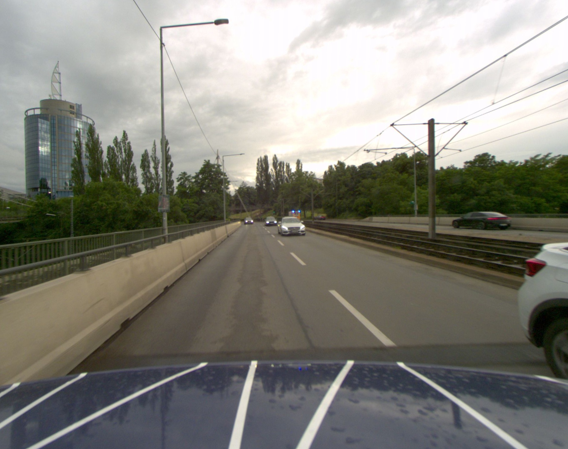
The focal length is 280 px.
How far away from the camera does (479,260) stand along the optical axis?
3.47 m

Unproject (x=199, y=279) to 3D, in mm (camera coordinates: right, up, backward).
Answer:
(-2327, -1504, -7554)

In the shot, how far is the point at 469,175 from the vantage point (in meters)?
54.1

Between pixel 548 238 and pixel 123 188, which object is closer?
pixel 548 238

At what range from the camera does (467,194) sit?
1994 inches

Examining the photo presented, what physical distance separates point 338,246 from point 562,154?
56.4 m

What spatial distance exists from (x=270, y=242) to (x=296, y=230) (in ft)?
16.9

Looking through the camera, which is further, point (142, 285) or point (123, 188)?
point (123, 188)

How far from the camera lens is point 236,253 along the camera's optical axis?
1275cm

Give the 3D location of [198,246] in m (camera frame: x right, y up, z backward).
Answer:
(-3.18, -0.80, -10.18)

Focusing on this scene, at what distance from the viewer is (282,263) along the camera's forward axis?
33.0 feet

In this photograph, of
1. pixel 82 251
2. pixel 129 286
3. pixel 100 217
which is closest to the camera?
pixel 129 286

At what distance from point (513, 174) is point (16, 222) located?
9331 centimetres

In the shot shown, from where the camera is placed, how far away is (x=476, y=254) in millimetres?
3635

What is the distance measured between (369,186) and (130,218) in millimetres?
50232

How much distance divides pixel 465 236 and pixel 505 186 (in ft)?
123

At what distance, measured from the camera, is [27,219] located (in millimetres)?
54621

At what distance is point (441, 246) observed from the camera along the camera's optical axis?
1477 centimetres

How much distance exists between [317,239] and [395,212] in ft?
124

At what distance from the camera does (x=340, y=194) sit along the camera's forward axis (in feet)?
251

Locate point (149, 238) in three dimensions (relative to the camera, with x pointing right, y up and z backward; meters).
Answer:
(-5.50, -0.58, -11.12)

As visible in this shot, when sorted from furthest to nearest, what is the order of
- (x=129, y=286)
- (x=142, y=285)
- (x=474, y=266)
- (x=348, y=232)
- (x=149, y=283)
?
(x=348, y=232) > (x=149, y=283) > (x=142, y=285) > (x=129, y=286) > (x=474, y=266)
